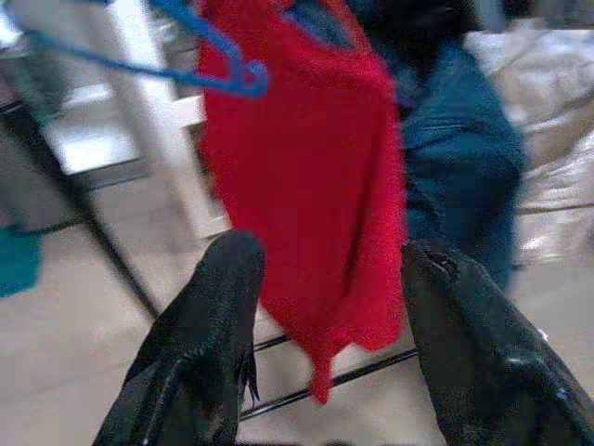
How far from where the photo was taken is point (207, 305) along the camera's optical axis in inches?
2.73

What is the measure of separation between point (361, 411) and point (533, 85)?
26.71 inches

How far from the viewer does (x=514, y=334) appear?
0.204 ft

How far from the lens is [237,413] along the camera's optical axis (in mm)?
74

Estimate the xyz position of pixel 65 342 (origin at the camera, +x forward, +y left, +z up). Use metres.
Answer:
(0.917, 0.585, -0.300)

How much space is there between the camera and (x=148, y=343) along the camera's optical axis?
66 mm

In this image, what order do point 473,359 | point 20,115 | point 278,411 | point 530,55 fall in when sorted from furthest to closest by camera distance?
point 278,411 → point 530,55 → point 20,115 → point 473,359

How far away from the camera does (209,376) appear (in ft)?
0.205

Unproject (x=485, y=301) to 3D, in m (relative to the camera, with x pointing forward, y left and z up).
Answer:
(0.069, -0.034, -0.015)

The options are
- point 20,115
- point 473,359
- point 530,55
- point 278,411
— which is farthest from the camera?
point 278,411

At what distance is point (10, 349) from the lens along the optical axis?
91.4 centimetres

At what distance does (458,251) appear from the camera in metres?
0.085

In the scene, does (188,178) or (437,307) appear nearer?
(437,307)

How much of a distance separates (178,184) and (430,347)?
0.885 m

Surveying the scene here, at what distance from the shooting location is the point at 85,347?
2.961 feet

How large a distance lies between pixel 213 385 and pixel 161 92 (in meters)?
0.813

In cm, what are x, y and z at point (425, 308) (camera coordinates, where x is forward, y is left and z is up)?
(8.5, -2.8, -2.0)

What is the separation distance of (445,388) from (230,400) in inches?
1.67

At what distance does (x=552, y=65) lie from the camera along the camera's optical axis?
45.0 centimetres

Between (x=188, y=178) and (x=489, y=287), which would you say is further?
(x=188, y=178)

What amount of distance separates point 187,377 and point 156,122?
0.833 m

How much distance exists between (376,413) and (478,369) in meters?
0.827

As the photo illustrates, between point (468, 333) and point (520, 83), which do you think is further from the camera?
point (520, 83)
